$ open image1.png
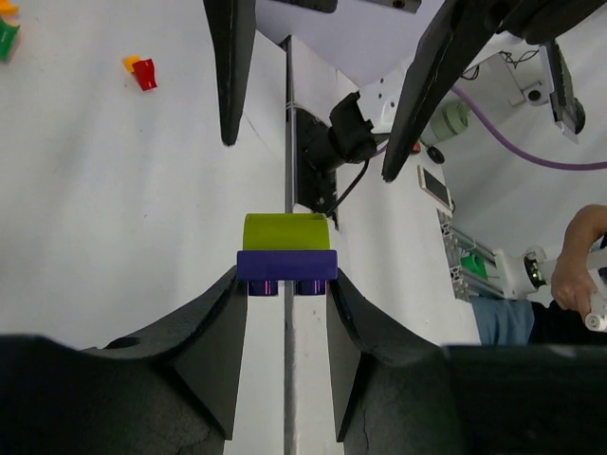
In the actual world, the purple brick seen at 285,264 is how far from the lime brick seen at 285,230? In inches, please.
0.7 inches.
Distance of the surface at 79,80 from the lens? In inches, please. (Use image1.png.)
15.3 inches.
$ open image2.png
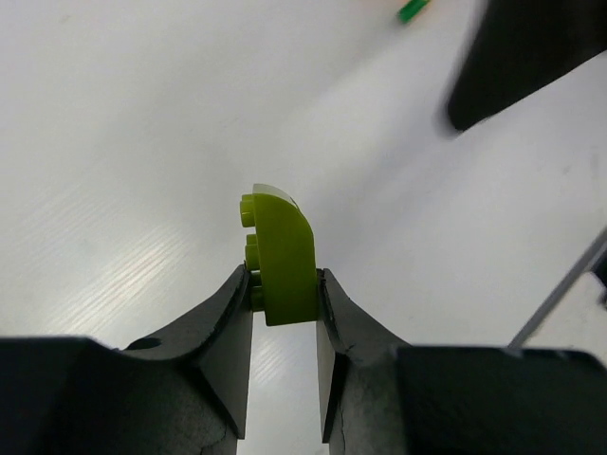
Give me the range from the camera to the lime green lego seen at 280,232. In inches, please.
4.8 inches.
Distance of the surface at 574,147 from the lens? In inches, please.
17.9 inches.
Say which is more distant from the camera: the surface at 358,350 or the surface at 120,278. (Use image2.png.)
The surface at 120,278.
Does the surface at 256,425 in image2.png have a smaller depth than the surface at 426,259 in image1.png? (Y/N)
Y.
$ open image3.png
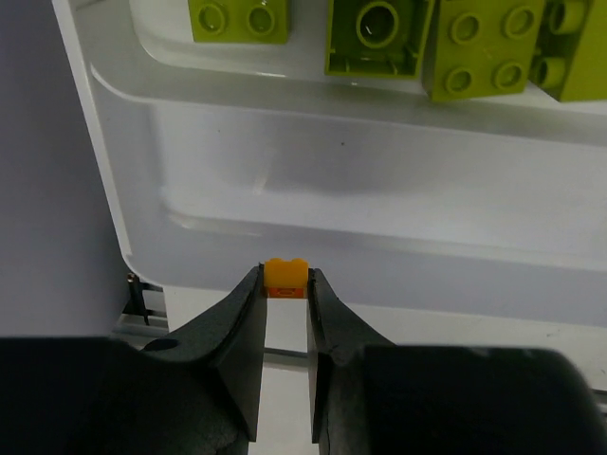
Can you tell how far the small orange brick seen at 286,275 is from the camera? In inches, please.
5.0 inches.
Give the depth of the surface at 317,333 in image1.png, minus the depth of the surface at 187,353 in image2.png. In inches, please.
17.1 inches.
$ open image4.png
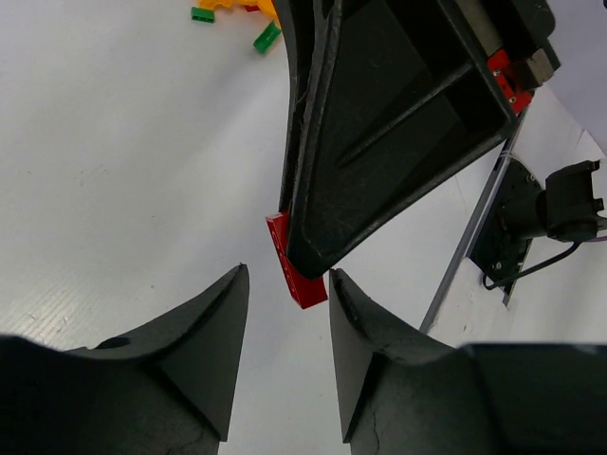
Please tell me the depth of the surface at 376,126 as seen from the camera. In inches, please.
4.5 inches.
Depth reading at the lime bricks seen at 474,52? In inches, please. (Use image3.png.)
4.7 inches.
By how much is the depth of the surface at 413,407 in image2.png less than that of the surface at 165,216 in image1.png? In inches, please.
14.8 inches.
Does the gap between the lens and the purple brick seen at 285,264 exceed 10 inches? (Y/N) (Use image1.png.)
N.
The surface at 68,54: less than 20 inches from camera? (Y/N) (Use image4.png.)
Y.
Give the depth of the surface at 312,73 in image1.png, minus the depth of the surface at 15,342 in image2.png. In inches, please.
27.7 inches.
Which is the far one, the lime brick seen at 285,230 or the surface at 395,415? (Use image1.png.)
The lime brick seen at 285,230.
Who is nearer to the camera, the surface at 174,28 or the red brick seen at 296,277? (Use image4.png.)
The red brick seen at 296,277.
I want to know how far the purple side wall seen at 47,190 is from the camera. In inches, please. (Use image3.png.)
6.7 inches.
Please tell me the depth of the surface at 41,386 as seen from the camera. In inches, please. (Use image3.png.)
1.2 inches.
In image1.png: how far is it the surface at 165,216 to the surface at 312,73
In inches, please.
18.7 inches.
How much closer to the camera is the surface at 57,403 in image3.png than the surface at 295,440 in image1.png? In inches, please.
15.3 inches.
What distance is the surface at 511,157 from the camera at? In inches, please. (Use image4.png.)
22.6 inches.
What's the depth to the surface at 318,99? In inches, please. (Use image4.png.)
4.3 inches.
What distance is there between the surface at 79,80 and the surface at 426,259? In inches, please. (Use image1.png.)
27.9 inches.
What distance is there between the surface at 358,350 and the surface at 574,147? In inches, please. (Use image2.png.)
20.5 inches.
